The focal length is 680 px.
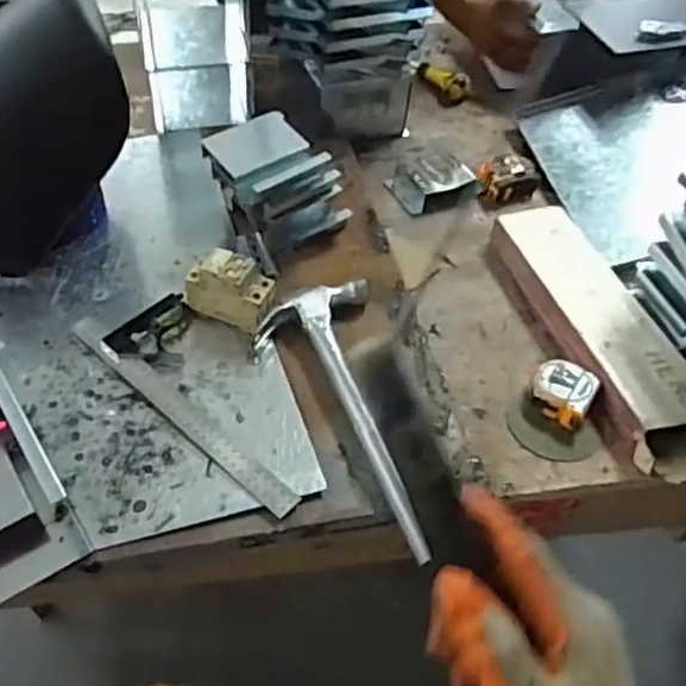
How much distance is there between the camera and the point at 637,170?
0.90 meters

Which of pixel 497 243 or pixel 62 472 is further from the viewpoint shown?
pixel 497 243

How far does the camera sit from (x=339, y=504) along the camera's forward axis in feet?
1.84

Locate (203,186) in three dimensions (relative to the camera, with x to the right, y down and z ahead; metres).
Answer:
(-0.211, -0.235, 1.015)

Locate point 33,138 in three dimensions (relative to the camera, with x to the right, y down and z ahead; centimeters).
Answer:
(-29.5, -19.4, 62.9)

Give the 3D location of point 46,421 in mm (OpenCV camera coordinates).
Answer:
(-274, 73, 600)

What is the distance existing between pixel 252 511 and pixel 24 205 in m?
0.38

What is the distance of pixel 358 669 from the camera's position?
1.08 metres

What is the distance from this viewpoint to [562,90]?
102.1cm

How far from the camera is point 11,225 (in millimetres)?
653

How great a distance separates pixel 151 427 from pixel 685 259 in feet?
1.71

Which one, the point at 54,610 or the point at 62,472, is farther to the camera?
the point at 54,610

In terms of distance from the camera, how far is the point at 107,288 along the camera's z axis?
71.3 cm

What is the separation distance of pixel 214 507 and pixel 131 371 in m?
0.17

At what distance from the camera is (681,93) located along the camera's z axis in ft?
3.13

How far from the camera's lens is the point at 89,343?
2.155 feet

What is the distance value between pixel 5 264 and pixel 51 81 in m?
0.19

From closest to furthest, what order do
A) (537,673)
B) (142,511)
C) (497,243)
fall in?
(537,673)
(142,511)
(497,243)

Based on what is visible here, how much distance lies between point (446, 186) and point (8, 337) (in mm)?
535

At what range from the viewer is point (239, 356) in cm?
66.8

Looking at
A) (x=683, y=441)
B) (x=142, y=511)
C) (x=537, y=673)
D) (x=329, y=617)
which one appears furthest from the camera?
(x=329, y=617)

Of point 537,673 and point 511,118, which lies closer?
point 537,673

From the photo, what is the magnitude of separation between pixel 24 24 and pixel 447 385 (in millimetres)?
519
